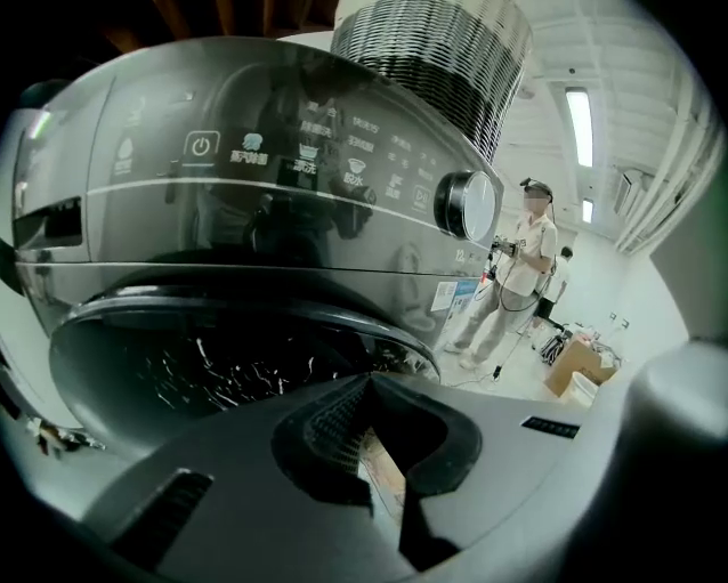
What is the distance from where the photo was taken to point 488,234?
0.596 ft

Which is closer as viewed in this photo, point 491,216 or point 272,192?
point 272,192

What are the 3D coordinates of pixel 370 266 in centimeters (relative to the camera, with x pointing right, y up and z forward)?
(0.4, 1.7, 11.7)

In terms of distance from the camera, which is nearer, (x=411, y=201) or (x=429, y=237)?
(x=411, y=201)

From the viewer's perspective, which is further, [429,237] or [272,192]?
[429,237]

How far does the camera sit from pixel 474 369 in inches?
55.41

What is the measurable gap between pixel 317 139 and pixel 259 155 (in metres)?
0.030

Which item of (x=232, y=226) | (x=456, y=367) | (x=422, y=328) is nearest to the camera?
(x=232, y=226)

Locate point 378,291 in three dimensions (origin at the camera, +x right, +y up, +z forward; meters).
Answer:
(0.011, 0.000, 0.130)

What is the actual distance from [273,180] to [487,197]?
0.559 feet

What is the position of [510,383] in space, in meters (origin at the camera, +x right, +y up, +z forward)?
(1.432, -0.913, 1.265)

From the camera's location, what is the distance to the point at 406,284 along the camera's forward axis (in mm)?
141

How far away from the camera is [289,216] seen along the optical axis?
80 millimetres

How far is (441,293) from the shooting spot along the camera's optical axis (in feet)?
0.558

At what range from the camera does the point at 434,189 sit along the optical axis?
113 millimetres

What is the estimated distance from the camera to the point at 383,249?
0.379 feet

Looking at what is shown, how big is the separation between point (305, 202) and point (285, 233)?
0.019 m

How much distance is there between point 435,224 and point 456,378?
62.38 inches

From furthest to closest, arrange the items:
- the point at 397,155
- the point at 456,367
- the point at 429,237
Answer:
the point at 456,367
the point at 429,237
the point at 397,155

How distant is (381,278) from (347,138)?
93mm

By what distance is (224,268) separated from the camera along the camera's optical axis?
0.075m

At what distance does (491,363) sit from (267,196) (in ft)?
7.139

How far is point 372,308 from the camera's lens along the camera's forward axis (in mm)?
134
